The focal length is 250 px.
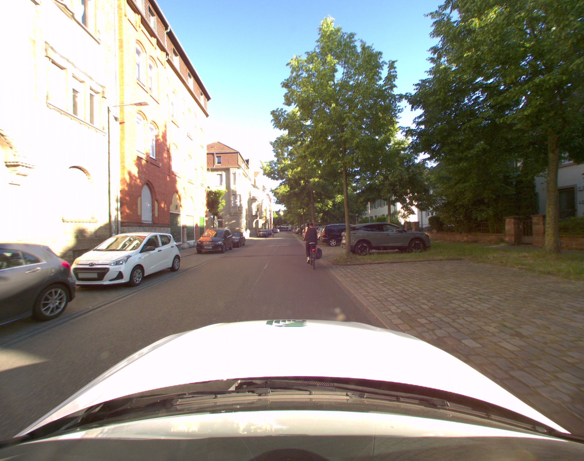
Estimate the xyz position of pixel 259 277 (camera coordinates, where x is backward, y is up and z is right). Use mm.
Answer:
(-7482, -1395, -1009)

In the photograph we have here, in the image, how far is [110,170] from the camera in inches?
421

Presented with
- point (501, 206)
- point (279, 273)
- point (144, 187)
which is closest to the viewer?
point (279, 273)

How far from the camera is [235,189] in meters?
40.8

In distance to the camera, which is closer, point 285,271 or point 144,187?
point 285,271

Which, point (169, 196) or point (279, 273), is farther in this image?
point (169, 196)

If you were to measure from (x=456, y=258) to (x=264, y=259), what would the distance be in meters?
7.87

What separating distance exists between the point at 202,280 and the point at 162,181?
10.6m

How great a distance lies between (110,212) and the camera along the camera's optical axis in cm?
1089

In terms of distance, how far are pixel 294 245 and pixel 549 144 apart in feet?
54.1

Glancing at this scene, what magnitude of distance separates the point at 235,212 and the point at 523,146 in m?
36.3

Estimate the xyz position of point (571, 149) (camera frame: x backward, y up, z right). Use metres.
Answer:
(-10.07, 3.15, 10.93)

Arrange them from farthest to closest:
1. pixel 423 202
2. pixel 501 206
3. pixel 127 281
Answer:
pixel 423 202, pixel 501 206, pixel 127 281

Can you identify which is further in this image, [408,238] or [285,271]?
[408,238]

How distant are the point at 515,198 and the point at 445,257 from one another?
8.29 m

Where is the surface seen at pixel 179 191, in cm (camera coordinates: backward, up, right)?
(-1812, 291, -849)

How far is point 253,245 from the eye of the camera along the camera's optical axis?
23.8 m

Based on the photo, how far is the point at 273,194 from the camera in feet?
78.5

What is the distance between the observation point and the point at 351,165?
880 cm

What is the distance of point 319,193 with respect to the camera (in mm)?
22533

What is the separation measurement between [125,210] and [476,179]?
1513cm

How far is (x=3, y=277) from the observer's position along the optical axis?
11.4 ft

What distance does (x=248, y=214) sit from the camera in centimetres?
4804
